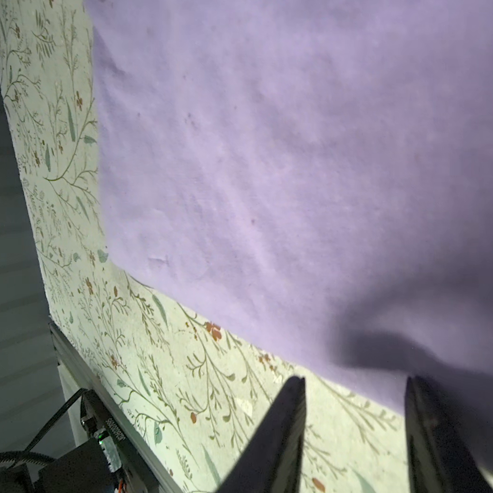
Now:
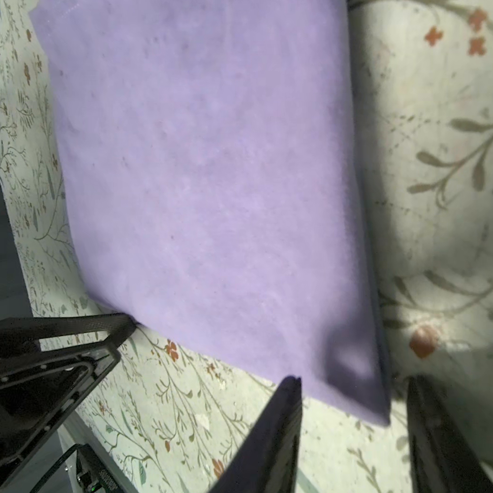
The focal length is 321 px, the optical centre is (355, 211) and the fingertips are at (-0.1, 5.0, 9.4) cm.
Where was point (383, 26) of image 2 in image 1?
out of view
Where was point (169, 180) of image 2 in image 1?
[259, 153]
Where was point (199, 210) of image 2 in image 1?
[302, 197]
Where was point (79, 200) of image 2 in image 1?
[114, 151]
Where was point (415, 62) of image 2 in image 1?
out of view
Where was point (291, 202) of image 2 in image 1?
[460, 212]
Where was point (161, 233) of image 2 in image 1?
[236, 213]
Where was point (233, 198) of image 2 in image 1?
[360, 191]
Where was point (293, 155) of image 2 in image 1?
[479, 156]
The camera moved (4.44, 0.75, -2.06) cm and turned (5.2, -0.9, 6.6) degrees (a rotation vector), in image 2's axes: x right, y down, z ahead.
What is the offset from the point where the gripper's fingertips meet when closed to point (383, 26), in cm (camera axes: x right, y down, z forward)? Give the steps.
Same point in image 1: out of view, so can't triangulate
Depth by eye ≈ 8.1 cm
Right of the camera ≈ 0.7 cm
Down from the camera ≈ -4.4 cm
Offset = (right, down, depth) - fingertips = (0.7, -4.4, 8.1) - (-0.1, 5.0, 9.4) = (0.8, -9.4, -1.3) cm
Between the fingers? no
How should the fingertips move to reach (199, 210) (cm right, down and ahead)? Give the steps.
Same point in image 1: (302, 197)
Lens distortion: small
Corrected for the turn = (302, 197) rotated by (-5.2, 0.9, -6.6) degrees = (308, 232)
Shift in x = 308 - 199 = 109 px
Pixels from centre = 308 - 355 = -47 px
Depth = (focal length × move right - pixels from centre × move ahead) / shift = (321 × 4.44 - (-47) × (-2.06)) / 109 = (1425.24 - 96.82) / 109 = 1328.42 / 109 = 12.2 cm
Right of the camera = (x - centre x) × depth / focal length = (199 - 355) × 12.2 / 321 = -5.9 cm
Down from the camera = (y - centre y) × depth / focal length = (210 - 211) × 12.2 / 321 = 0.0 cm
Offset = (right, down, depth) - fingertips = (-5.9, 0.0, 12.2) - (-0.1, 5.0, 9.4) = (-5.8, -5.0, 2.8) cm
Between the fingers? no
